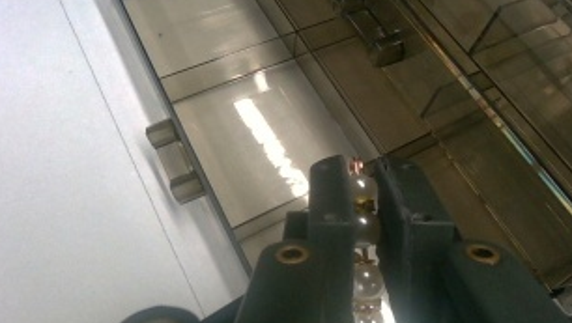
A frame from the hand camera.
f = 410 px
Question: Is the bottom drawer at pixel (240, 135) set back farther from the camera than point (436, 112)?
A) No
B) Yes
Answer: B)

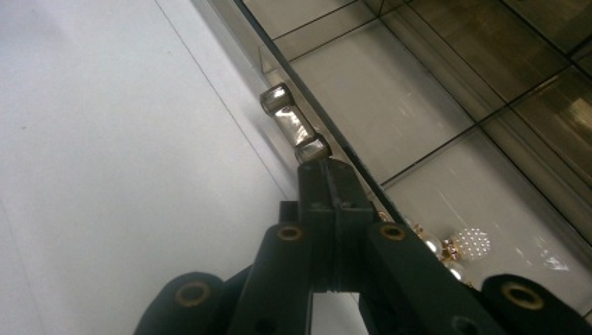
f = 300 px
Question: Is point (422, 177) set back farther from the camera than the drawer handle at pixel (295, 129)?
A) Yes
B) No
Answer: A)

